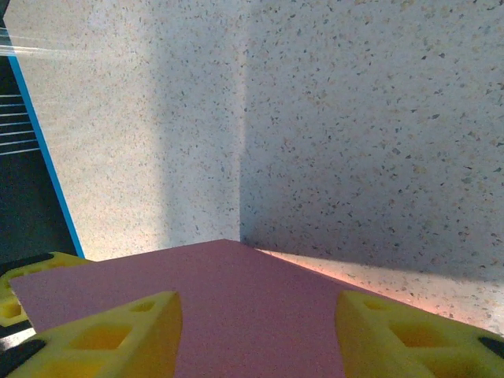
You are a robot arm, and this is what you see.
finger-to-card @ (237,299) gap	8.5cm.
